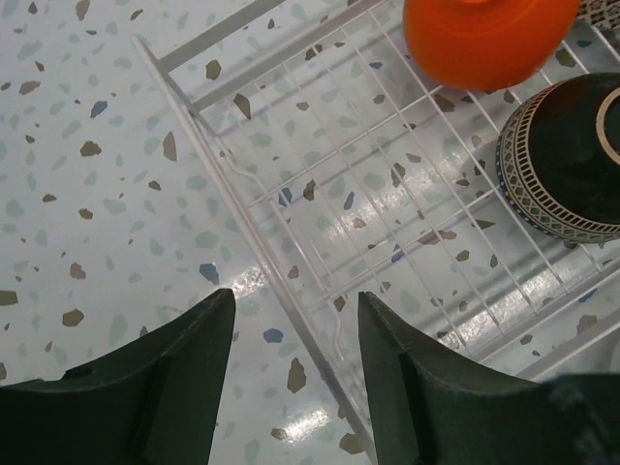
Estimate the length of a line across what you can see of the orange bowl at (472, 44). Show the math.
True size ~ 9.6 cm
Edges: (407, 45), (557, 45)
Apparent size = 557 - 407 = 150 px
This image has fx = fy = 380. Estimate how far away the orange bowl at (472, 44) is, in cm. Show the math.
Distance = focal length * true size / apparent size = 380 * 9.6 / 150 = 24.3 cm
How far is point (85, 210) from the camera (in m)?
0.327
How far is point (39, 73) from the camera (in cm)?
34.7
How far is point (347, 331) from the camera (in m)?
0.301
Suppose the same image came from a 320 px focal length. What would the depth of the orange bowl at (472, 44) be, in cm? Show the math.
Distance = focal length * true size / apparent size = 320 * 9.6 / 150 = 20.5 cm
